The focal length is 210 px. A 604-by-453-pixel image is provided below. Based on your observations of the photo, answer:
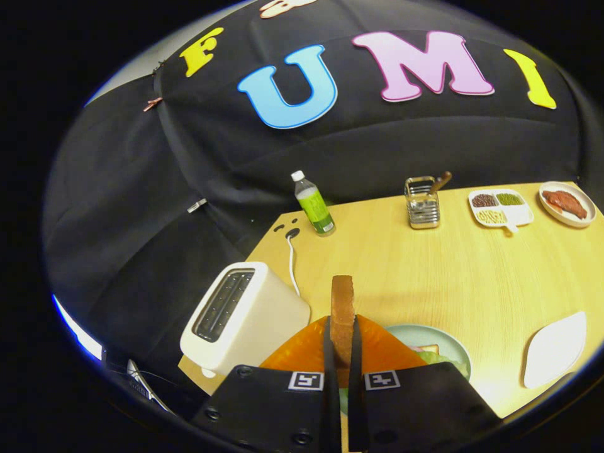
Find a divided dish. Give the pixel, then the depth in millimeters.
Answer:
(500, 207), 312 millimeters

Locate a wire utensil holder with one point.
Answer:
[423,202]

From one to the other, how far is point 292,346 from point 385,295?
27.9cm

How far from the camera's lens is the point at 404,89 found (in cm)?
39.9

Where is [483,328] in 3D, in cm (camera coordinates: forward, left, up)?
(16.9, -24.6, -16.7)

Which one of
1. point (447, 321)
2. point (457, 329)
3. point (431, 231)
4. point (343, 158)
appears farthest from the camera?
point (343, 158)

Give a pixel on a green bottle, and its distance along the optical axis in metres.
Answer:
[315, 204], 0.541 metres

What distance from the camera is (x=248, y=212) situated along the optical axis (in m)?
0.991

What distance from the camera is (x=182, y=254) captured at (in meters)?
0.811

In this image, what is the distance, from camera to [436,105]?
1.279 ft

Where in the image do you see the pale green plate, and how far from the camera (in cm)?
(440, 339), 19.1 cm

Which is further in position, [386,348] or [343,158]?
[343,158]

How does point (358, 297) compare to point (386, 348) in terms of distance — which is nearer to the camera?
point (386, 348)

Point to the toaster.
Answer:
(242, 318)

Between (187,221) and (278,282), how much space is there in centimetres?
77.3

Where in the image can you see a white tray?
[555, 350]

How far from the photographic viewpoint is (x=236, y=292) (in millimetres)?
262

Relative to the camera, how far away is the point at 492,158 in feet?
1.304

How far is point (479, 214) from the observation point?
342mm

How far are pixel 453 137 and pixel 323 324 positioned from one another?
64.1cm

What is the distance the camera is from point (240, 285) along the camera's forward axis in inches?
10.74

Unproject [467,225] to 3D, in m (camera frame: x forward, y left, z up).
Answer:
(0.357, -0.370, 0.007)

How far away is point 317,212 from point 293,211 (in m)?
0.363
